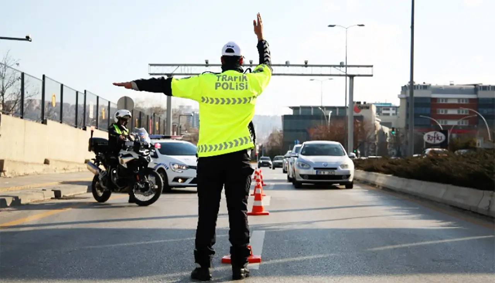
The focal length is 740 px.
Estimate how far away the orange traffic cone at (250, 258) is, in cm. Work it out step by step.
Opposite edges: (221, 258), (261, 257)
Real size: about 39.6 cm
Size in the image = sqrt((261 - 221)^2 + (258 - 257)^2) = 40 px
Depth = focal length * real size / size in the image = 740 * 39.6 / 40 = 732.6 cm
